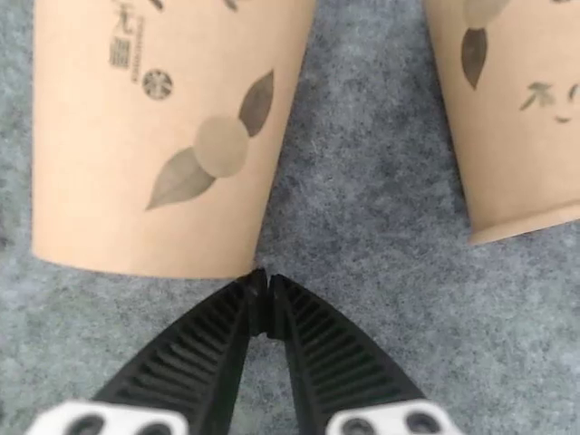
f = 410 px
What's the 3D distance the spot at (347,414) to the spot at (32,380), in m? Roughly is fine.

0.11 metres

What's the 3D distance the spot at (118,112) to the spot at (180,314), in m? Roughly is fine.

0.07 metres

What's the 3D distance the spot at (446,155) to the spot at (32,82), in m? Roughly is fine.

0.14 metres

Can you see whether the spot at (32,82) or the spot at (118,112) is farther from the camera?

The spot at (32,82)

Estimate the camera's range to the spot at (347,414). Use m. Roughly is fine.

0.07 metres

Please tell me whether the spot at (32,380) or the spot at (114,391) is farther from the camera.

The spot at (32,380)

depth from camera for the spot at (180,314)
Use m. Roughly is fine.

0.14 metres

